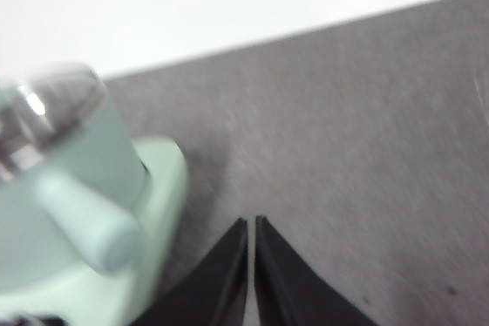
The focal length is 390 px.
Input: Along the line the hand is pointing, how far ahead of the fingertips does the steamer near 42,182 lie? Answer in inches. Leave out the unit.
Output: 4.5
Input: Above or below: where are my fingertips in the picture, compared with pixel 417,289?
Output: above
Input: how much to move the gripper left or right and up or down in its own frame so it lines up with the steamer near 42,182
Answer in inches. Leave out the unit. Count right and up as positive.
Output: [-5.1, -1.7]
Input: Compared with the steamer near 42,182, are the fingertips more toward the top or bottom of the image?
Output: bottom
